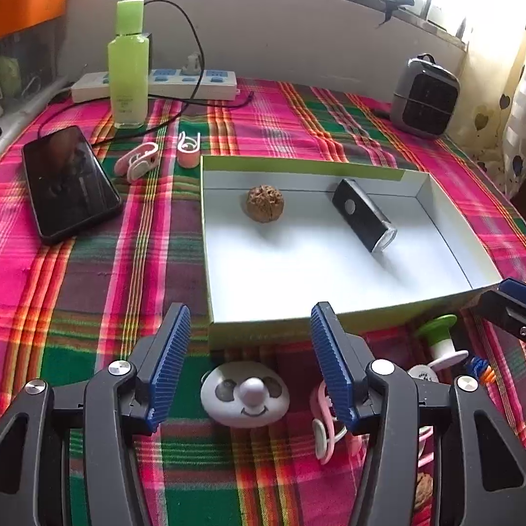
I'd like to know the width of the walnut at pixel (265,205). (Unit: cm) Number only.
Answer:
3.0
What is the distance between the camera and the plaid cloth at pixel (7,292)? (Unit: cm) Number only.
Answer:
15.8
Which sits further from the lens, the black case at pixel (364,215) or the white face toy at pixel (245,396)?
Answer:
black case
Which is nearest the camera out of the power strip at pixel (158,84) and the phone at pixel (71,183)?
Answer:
phone
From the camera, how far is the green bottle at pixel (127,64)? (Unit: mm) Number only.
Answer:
266
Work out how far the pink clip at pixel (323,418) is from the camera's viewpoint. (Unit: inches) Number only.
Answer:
5.1
